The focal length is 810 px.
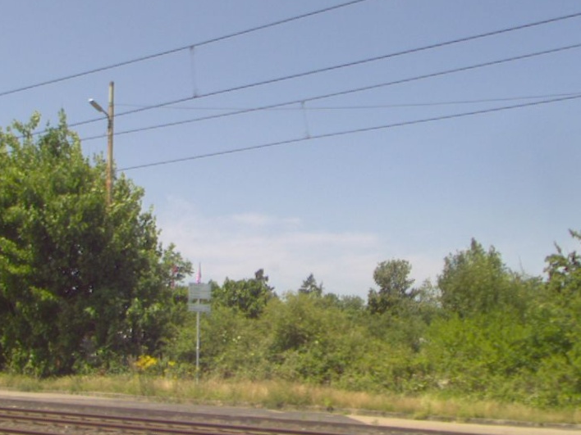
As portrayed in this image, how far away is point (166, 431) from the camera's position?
50.4 ft

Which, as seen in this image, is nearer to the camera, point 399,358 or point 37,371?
point 399,358

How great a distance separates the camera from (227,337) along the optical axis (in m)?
27.8

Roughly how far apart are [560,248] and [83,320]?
23.1 m

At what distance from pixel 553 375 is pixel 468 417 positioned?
2.45 metres

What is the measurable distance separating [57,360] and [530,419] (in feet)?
60.1

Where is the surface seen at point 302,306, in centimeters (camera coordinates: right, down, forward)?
(35, 275, 2593)

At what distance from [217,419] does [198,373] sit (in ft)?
28.2

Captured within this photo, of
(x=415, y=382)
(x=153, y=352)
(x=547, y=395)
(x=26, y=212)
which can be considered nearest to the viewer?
(x=547, y=395)

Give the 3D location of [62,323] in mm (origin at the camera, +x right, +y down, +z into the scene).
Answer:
(-8682, 3817, 29834)

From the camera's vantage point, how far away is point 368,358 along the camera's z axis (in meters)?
24.2

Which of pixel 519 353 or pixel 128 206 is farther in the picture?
pixel 128 206

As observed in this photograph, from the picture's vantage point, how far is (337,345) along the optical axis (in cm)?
2534

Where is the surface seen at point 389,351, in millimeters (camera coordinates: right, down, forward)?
(2972, 3910, 24683)

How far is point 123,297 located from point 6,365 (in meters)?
6.96

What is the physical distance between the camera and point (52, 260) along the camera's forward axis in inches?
1160

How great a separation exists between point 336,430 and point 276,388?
25.2 feet

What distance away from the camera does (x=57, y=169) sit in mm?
31384

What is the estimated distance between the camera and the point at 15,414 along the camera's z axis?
695 inches

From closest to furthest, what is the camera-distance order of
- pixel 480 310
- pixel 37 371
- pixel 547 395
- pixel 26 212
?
pixel 547 395 → pixel 480 310 → pixel 26 212 → pixel 37 371

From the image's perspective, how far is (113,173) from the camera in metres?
30.9

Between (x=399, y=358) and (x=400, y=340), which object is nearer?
(x=399, y=358)

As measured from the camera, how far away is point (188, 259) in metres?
30.9
